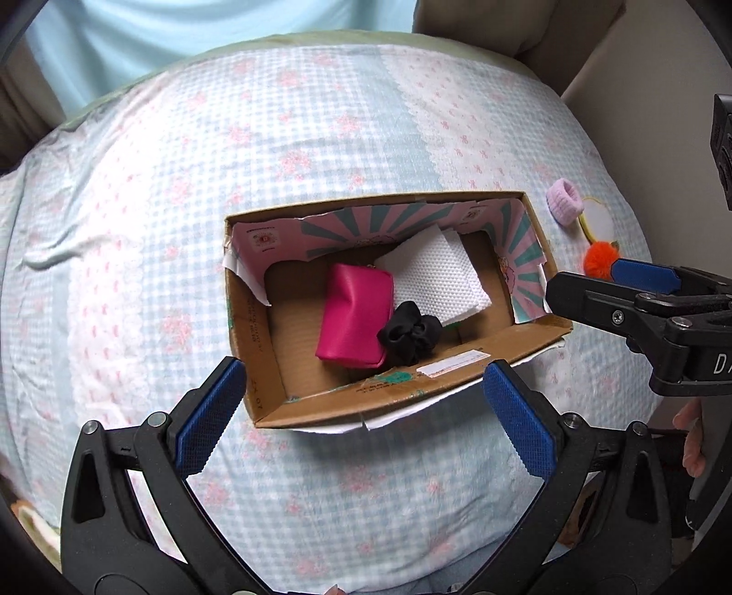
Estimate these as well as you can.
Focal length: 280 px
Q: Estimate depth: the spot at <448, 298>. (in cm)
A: ~28.5 centimetres
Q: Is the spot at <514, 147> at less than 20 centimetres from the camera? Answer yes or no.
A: no
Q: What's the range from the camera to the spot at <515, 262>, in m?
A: ~0.312 metres
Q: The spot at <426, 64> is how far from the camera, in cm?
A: ~45.7 centimetres
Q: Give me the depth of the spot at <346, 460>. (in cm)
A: ~26.1 centimetres
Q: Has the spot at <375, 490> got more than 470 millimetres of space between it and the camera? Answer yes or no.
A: no
